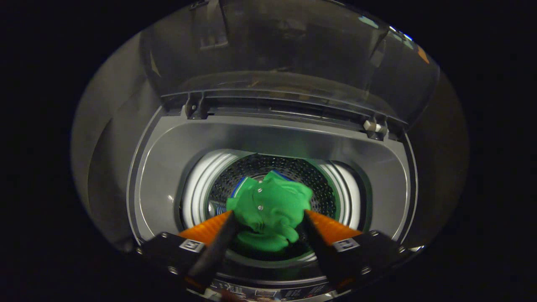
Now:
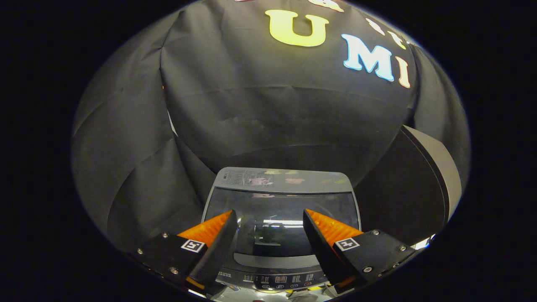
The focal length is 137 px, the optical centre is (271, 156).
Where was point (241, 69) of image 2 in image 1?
out of view
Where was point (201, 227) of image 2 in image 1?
on the gripper
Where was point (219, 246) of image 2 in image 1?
on the gripper
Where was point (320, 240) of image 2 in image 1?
on the gripper
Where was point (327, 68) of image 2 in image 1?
out of view
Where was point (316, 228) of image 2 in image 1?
on the gripper
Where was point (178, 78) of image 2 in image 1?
out of view
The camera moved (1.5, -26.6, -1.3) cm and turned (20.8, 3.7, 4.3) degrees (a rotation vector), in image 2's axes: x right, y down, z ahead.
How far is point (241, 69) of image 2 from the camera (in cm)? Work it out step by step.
Match in image 1: out of view, so can't triangulate
Depth ≈ 33.9 cm
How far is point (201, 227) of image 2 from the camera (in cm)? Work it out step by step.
Match in image 1: it moves with the camera, so can't triangulate
Depth ≈ 9.7 cm
